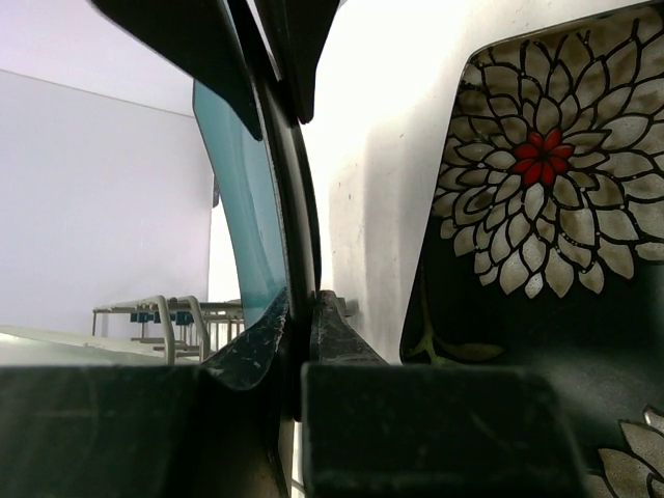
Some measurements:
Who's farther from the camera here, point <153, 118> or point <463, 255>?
point <153, 118>
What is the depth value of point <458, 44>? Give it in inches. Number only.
10.4
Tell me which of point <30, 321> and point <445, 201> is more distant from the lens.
point <30, 321>
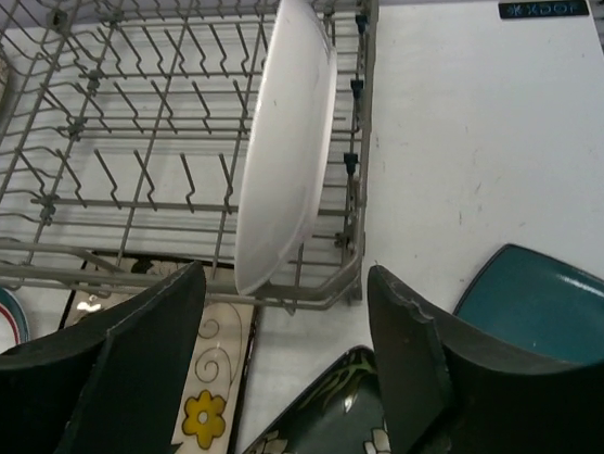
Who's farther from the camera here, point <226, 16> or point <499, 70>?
point <226, 16>
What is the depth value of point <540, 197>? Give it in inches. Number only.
17.9
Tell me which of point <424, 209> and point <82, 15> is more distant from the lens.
point <82, 15>
